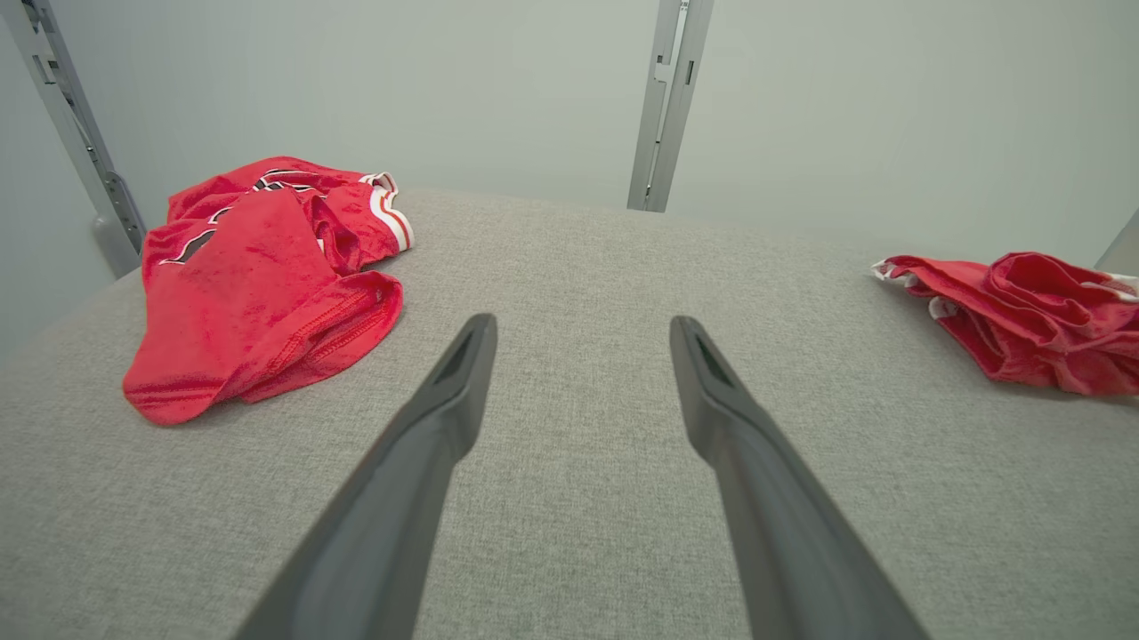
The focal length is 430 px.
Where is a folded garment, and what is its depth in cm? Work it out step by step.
Position in the image: (1023, 320)
Endpoints: (999, 380), (1019, 252)
Apparent size = √((1019 - 999)² + (380 - 252)²) = 130 px
Real size ≈ 8.4 cm
Distance = focal length · real size / apparent size = 430 · 8.4 / 130 = 27.8 cm
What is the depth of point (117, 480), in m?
0.19
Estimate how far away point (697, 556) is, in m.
0.18
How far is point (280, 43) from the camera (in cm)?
68.8
